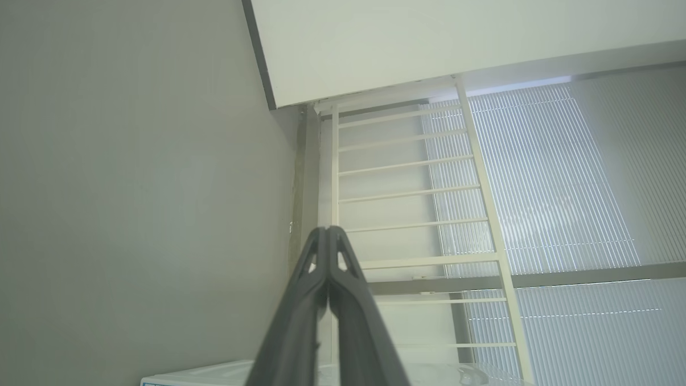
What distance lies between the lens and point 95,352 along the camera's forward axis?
0.49 meters

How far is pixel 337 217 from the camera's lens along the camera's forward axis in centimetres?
134.0

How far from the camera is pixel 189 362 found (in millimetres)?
674

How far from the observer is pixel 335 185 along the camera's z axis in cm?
140.0

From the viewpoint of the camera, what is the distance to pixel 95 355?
48.6 cm

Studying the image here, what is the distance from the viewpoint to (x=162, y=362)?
2.007ft
